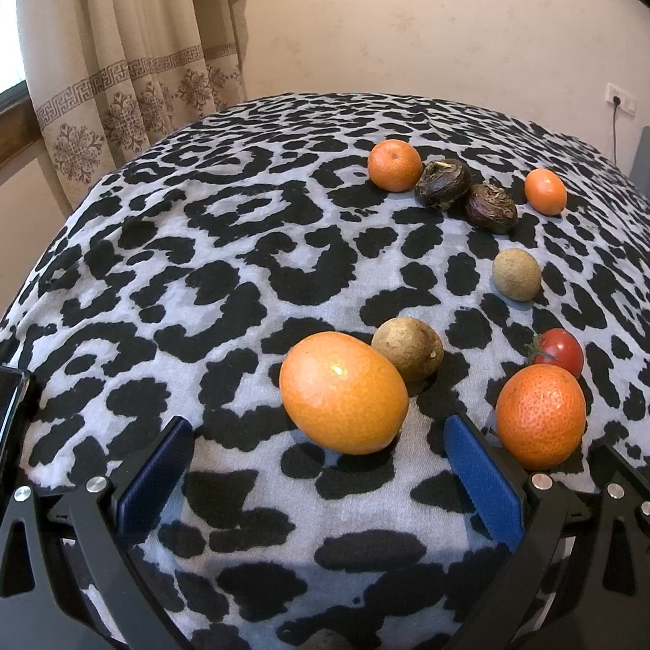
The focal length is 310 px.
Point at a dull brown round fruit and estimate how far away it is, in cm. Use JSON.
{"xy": [407, 348], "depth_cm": 10.8}
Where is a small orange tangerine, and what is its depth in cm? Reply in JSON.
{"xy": [394, 165], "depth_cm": 18.3}
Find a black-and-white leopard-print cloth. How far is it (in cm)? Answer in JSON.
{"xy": [231, 240], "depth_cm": 17.9}
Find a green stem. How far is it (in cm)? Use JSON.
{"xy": [537, 348], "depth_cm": 10.5}
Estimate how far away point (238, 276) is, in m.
0.16
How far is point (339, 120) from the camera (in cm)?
30.0
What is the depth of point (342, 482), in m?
0.10
